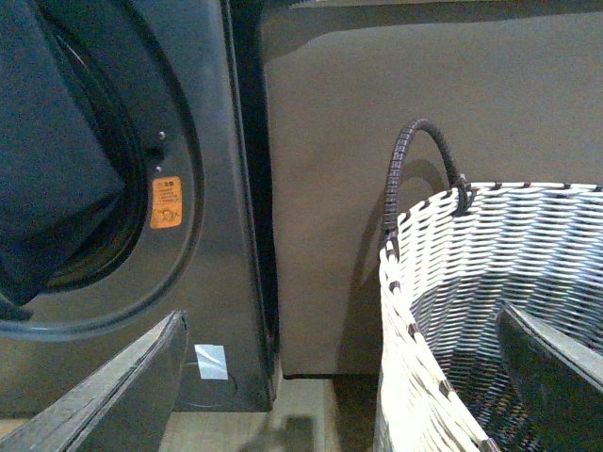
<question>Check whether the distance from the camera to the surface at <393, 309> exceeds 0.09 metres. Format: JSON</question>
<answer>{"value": true}</answer>
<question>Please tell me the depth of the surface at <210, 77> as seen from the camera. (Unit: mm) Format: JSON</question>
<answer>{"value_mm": 350}</answer>
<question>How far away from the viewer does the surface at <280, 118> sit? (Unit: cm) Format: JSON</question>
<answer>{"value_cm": 38.4}</answer>
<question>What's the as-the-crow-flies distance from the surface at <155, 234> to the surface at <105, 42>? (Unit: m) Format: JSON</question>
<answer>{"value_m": 0.203}</answer>
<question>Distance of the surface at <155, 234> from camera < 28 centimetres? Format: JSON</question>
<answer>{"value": false}</answer>
